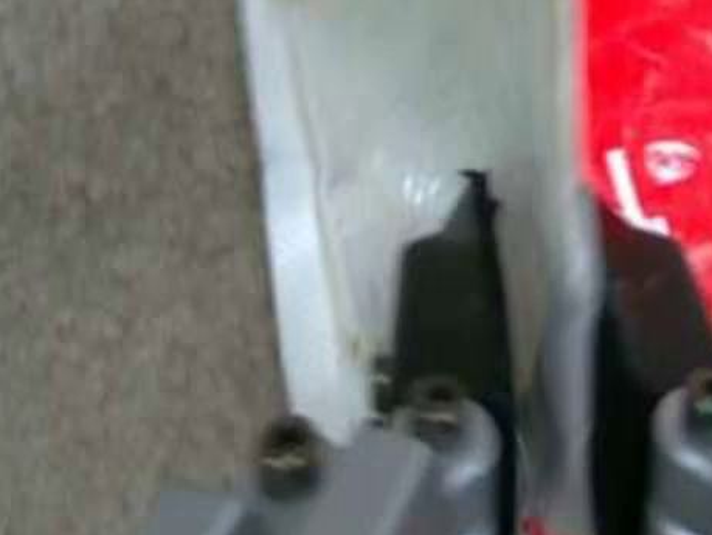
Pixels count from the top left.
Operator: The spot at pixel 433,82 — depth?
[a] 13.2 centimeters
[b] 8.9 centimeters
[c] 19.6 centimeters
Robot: a
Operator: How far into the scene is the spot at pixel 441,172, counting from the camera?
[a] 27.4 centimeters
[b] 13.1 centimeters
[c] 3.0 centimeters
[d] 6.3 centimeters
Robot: b
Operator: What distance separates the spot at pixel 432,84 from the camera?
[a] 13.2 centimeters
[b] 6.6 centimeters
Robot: a
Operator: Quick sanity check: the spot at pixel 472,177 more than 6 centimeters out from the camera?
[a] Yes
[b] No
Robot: a
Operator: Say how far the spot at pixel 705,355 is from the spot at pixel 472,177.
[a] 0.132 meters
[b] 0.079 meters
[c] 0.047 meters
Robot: c
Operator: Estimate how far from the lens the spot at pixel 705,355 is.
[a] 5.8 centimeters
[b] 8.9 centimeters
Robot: b
